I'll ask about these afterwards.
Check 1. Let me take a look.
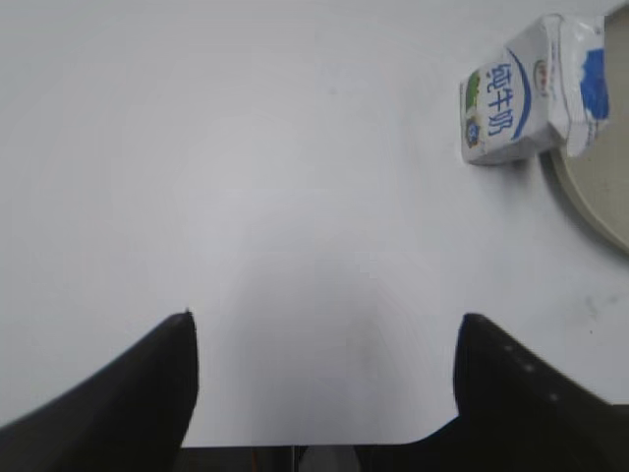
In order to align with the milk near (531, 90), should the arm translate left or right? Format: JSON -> {"answer": "right"}
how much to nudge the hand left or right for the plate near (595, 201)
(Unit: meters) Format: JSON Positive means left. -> {"left_m": -0.199}
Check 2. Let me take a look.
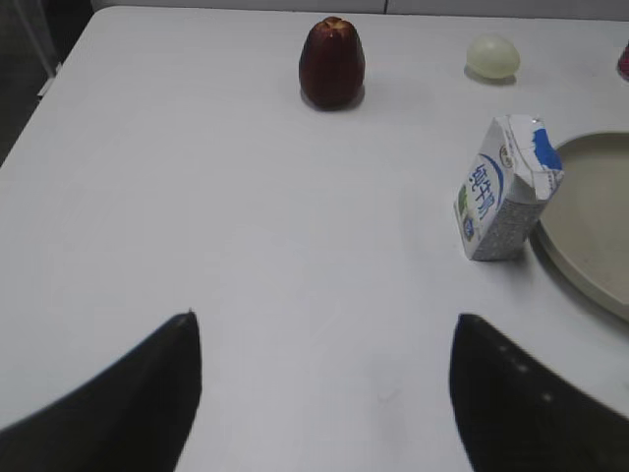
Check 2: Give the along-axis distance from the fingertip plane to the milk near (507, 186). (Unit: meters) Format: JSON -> {"answer_m": 0.241}
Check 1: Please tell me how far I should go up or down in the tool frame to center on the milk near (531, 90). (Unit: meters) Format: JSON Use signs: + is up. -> {"up_m": 0.045}
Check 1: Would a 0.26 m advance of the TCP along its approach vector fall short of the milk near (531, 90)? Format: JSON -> {"answer": false}
